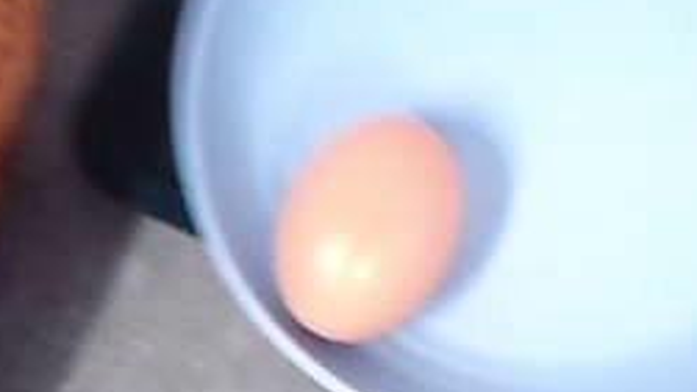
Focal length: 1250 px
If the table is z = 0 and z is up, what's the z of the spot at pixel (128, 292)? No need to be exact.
0 centimetres.
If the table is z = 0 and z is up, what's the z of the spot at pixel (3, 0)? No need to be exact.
6 centimetres.
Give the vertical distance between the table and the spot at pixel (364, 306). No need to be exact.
4 centimetres.
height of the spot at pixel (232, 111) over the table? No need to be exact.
2 centimetres.
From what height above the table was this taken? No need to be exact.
33 centimetres.
